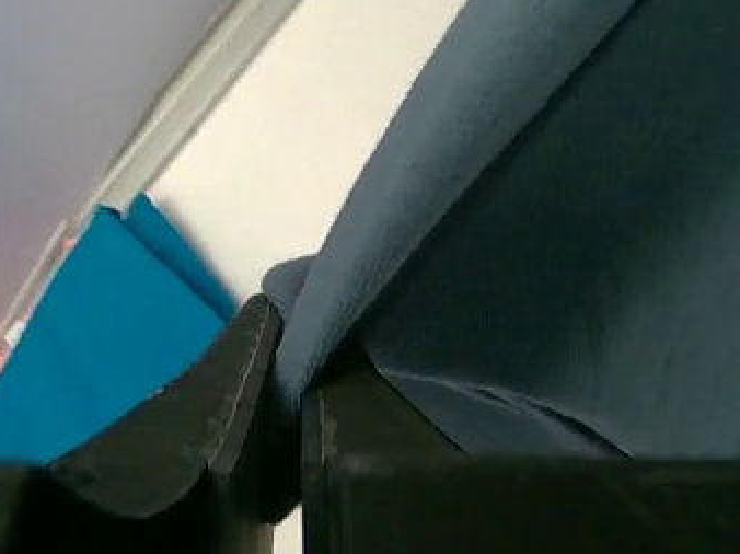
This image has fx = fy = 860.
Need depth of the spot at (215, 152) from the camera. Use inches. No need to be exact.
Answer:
27in
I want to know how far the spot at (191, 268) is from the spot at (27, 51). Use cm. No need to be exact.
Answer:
20cm
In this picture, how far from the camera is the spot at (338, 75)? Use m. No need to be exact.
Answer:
0.64m
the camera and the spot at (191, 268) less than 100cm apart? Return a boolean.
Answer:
true
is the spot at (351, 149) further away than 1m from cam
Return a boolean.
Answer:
false
